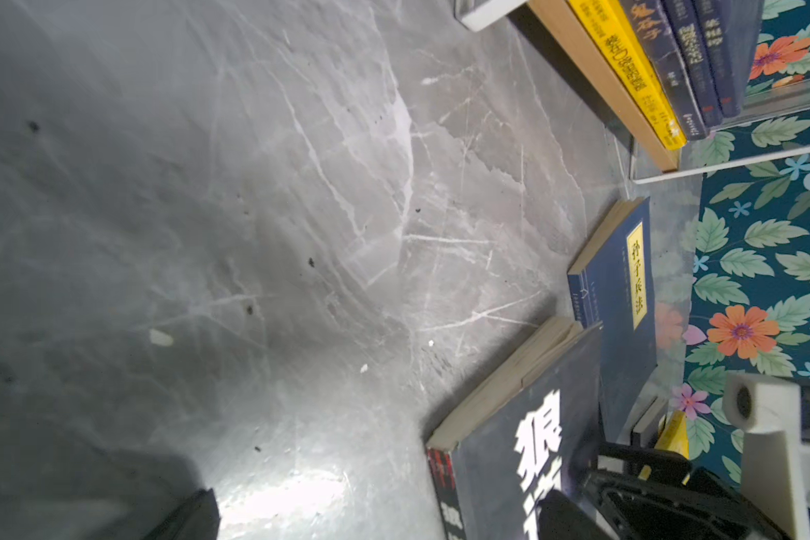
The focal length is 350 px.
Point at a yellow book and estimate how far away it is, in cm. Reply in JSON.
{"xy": [603, 18], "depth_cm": 15.6}
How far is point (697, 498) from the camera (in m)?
0.206
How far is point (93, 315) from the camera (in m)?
0.082
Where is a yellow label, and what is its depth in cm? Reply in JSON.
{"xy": [637, 268], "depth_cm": 32.3}
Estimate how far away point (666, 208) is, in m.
0.454
